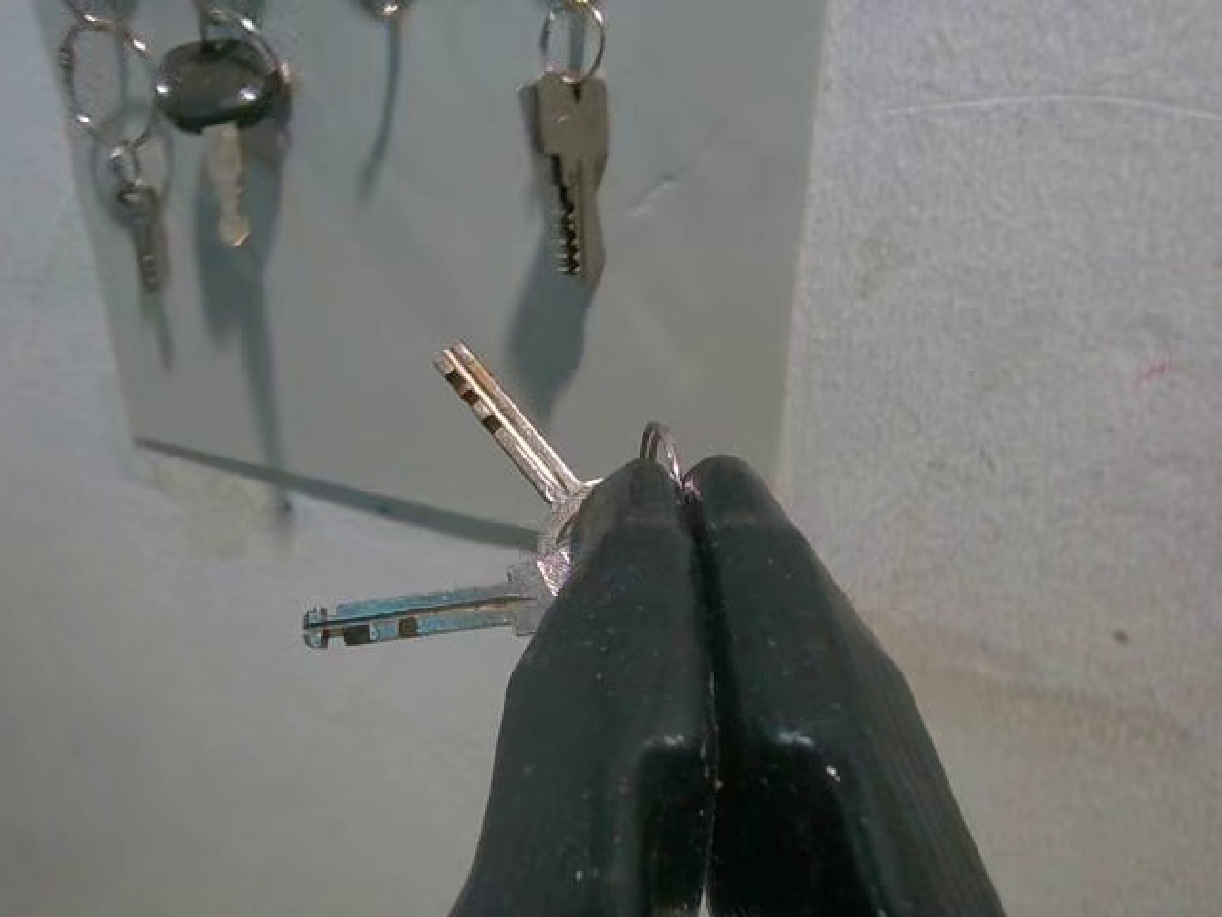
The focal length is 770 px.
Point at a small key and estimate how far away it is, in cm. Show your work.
Pixel: (569, 109)
Opposite edges: (571, 83), (571, 274)
Span in the image = 274 − 83 = 191 px
Physical span ≈ 5.2 cm
Distance = focal length × physical span ÷ span in the image = 770 × 5.2 ÷ 191 = 21.0 cm
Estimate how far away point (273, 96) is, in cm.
24.4
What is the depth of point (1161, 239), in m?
0.173
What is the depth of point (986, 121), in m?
0.179
